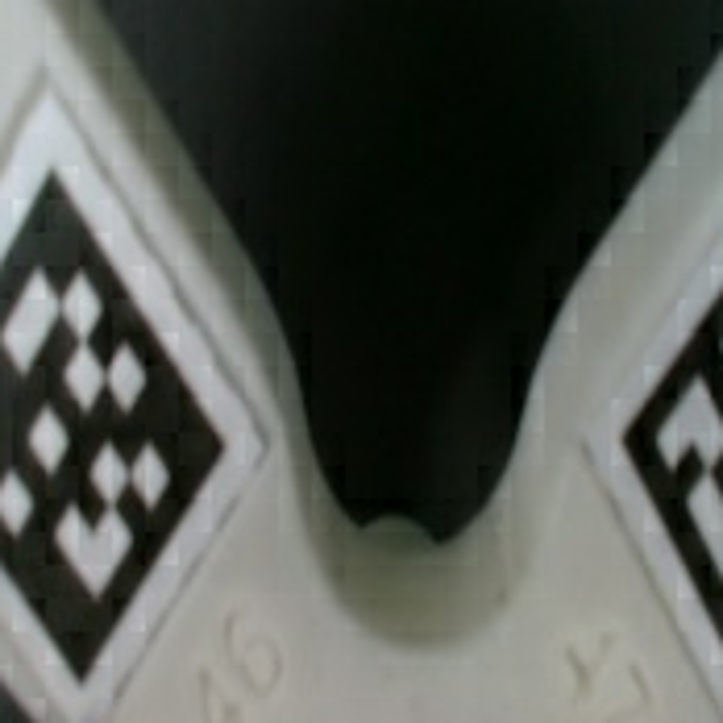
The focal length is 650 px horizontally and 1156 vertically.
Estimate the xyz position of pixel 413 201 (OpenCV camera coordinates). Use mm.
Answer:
(8, -13, 96)

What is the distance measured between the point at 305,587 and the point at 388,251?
1.65 inches

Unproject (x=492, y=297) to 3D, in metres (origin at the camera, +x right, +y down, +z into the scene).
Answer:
(0.020, -0.005, 0.099)

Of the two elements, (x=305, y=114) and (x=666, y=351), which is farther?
(x=305, y=114)

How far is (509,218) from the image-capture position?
0.317ft

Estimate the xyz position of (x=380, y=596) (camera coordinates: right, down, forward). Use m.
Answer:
(0.002, 0.013, 0.067)

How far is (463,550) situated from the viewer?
70 mm

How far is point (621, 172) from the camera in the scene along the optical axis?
0.314ft

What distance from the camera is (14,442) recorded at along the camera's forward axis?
61mm

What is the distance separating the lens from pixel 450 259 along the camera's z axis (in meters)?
0.098

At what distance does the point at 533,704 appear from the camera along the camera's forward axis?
0.062m

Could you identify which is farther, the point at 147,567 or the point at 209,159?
the point at 209,159

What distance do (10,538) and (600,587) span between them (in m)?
0.055

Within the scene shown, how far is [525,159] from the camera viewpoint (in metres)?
0.095

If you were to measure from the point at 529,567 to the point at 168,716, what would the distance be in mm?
36

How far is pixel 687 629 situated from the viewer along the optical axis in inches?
2.38

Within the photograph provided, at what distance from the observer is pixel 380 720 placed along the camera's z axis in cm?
6.4

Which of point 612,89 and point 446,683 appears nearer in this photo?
point 446,683

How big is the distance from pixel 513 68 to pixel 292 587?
0.180ft

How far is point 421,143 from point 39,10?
53 millimetres
